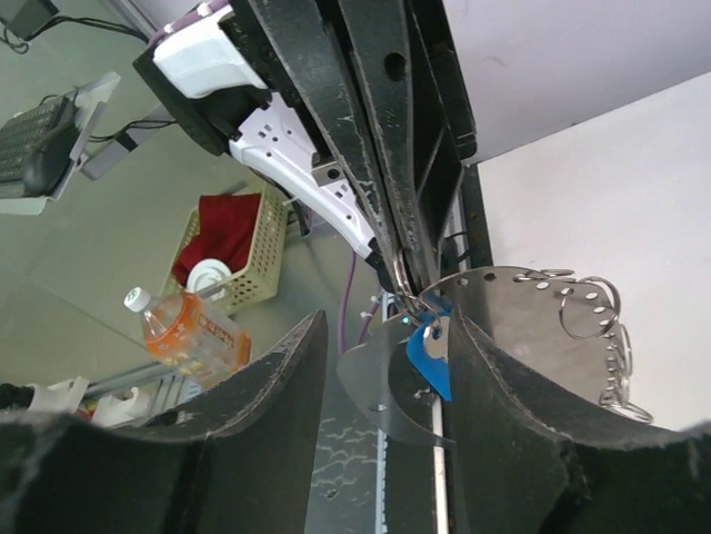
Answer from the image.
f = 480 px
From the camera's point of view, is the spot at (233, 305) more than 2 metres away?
no
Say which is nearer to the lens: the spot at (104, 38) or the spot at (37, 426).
the spot at (37, 426)
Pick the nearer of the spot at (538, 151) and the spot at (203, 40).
the spot at (203, 40)
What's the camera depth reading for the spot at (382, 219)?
0.165 metres
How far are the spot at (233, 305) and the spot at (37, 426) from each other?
0.835 metres
